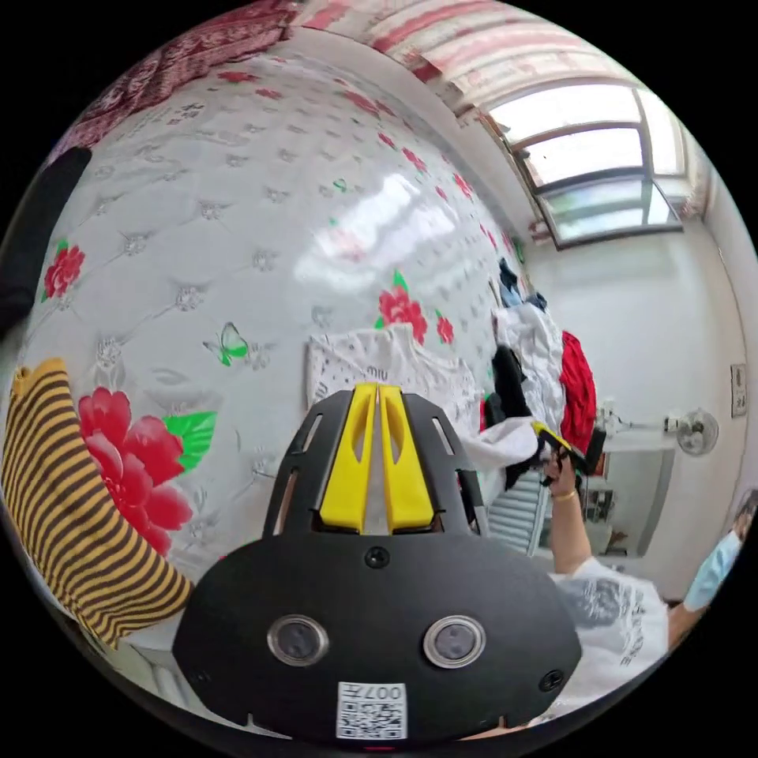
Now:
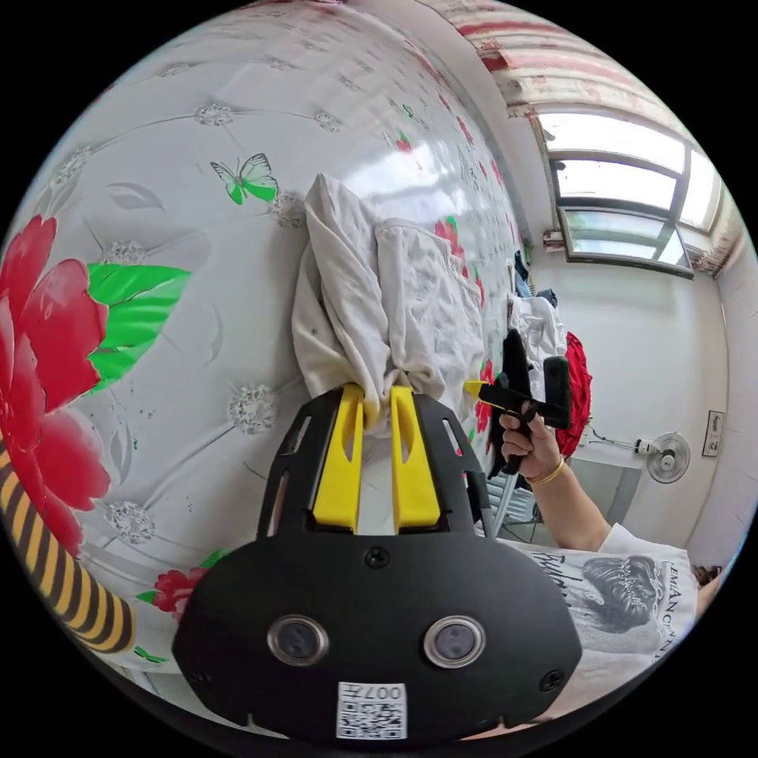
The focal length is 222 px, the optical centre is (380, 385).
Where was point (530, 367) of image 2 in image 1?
[524, 378]
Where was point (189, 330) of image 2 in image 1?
[224, 440]
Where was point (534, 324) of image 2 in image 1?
[524, 332]
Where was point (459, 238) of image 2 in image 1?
[410, 293]
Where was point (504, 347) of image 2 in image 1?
[493, 365]
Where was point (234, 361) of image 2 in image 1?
[249, 450]
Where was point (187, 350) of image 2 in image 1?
[225, 449]
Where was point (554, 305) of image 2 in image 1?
[543, 307]
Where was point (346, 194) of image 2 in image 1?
[288, 332]
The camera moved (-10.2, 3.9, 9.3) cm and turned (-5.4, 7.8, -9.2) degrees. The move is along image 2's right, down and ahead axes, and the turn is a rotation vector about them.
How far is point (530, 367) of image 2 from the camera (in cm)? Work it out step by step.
Match in image 1: (524, 378)
Lens distortion: too large to triangulate
Depth ~ 66.8 cm
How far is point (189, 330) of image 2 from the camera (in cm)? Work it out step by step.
Match in image 1: (224, 440)
Lens distortion: too large to triangulate
Depth ~ 8.6 cm
